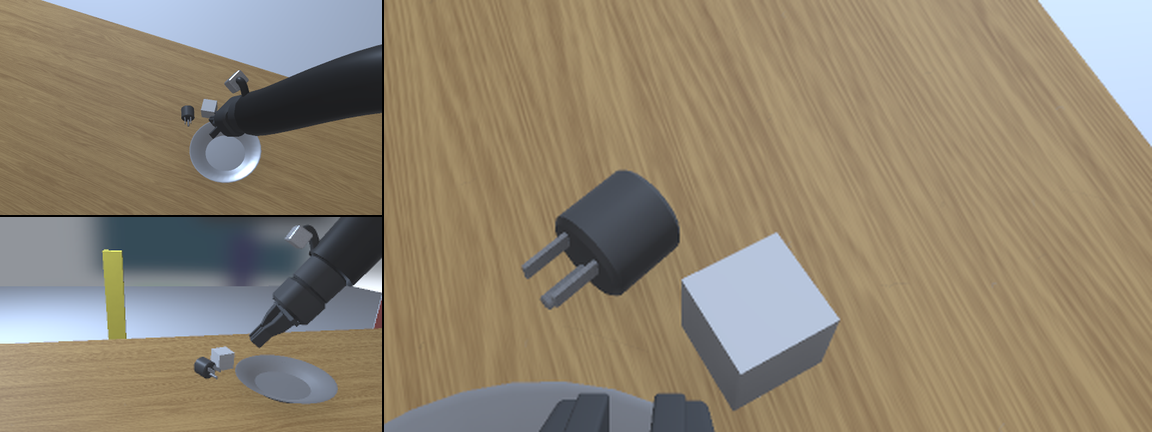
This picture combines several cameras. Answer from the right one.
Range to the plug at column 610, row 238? I'd estimate 0.209 metres.
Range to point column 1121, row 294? I'd estimate 0.250 metres.
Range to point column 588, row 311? I'd estimate 0.227 metres.
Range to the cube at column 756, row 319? I'd estimate 0.199 metres.
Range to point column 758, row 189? I'd estimate 0.257 metres.
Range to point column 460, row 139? I'd estimate 0.256 metres.
